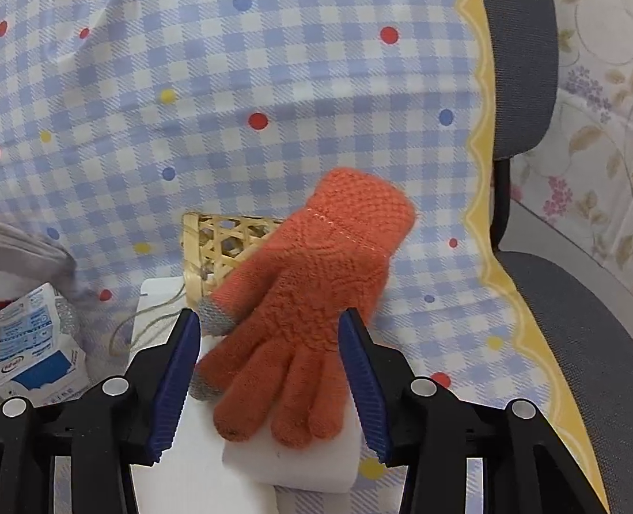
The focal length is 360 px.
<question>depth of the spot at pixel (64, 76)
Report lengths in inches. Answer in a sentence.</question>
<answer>Relative to the camera, the spot at pixel (64, 76) sits at a depth of 7.7 inches.</answer>
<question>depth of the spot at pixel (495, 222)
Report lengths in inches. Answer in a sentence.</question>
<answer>Relative to the camera, the spot at pixel (495, 222) sits at a depth of 14.1 inches.</answer>
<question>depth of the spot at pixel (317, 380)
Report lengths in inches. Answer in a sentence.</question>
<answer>Relative to the camera, the spot at pixel (317, 380) sits at a depth of 7.1 inches.</answer>
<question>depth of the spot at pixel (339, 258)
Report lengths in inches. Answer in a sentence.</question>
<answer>Relative to the camera, the spot at pixel (339, 258) sits at a depth of 8.7 inches.</answer>
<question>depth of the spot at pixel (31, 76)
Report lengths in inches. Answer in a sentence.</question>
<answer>Relative to the camera, the spot at pixel (31, 76) sits at a depth of 7.4 inches.</answer>
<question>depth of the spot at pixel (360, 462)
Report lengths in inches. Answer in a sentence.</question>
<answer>Relative to the camera, the spot at pixel (360, 462) sits at a depth of 7.3 inches.</answer>
